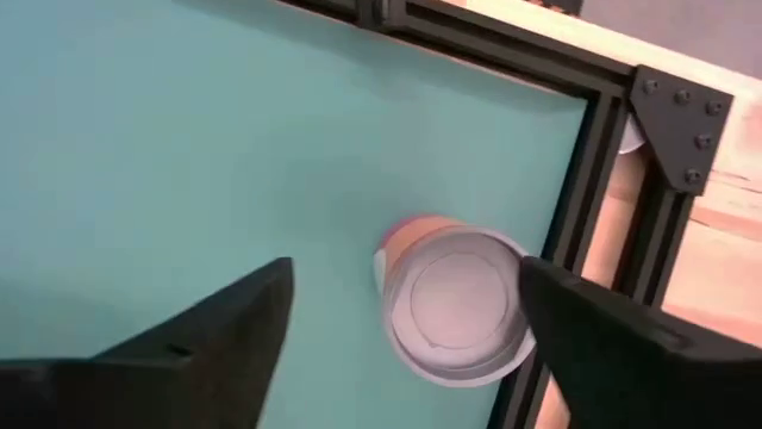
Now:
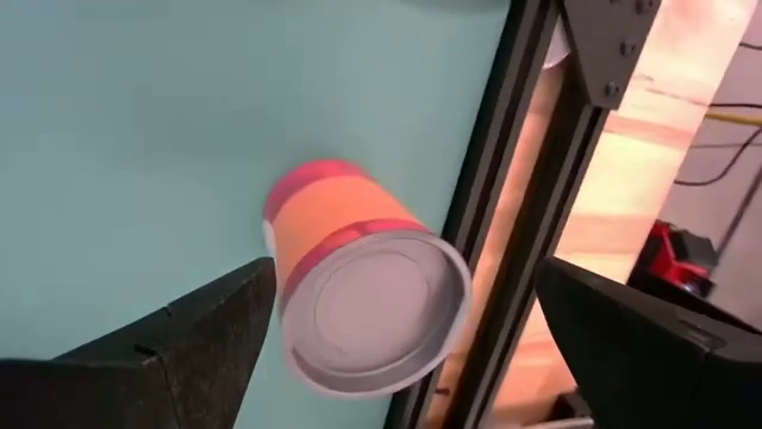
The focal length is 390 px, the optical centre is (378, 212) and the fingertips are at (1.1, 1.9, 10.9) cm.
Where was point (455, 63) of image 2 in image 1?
[539, 147]
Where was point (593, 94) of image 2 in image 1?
[673, 180]
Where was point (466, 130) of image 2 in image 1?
[551, 202]
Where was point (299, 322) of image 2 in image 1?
[398, 312]
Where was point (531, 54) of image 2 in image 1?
[606, 142]
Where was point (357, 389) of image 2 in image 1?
[452, 377]
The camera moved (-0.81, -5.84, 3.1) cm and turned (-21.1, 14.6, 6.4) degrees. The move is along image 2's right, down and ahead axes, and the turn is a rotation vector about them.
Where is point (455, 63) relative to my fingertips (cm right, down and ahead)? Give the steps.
In image 1: (539, 147)
Lens distortion: small
Corrected for the turn = (539, 147) rotated by (21.1, -14.6, -6.4) degrees = (428, -22)
Parallax in y = -22 - 63 = -85 px
Pixels from centre = -22 - 212 = -234 px
Depth = (focal length × move down - pixels from centre × move ahead) / parallax = (390 × (-5.84) - (-234) × 3.1) / (-85) = (-2277.6 - (-725.4)) / (-85) = -1552.2 / (-85) = 18.3 cm
Right of the camera = (x - centre x) × depth / focal length = (455 - 378) × 18.3 / 390 = 3.6 cm
Down from the camera = (y - centre y) × depth / focal length = (63 - 212) × 18.3 / 390 = -7.0 cm
From the fingertips = (right, down, depth) - fingertips = (3.6, -7.0, 18.3) - (1.1, 1.9, 10.9) = (2.5, -8.9, 7.4) cm
Between the fingers? no
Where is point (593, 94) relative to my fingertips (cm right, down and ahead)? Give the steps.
In image 1: (673, 180)
Lens distortion: small
Corrected for the turn = (673, 180) rotated by (21.1, -14.6, -6.4) degrees = (549, 12)
Parallax in y = 12 - 94 = -82 px
Pixels from centre = 12 - 212 = -200 px
Depth = (focal length × move down - pixels from centre × move ahead) / parallax = (390 × (-5.84) - (-200) × 3.1) / (-82) = (-2277.6 - (-620)) / (-82) = -1657.6 / (-82) = 20.2 cm
Right of the camera ≈ 11.3 cm
Down from the camera ≈ -6.2 cm
From the fingertips = (right, down, depth) - fingertips = (11.3, -6.2, 20.2) - (1.1, 1.9, 10.9) = (10.2, -8.1, 9.3) cm
Between the fingers? no
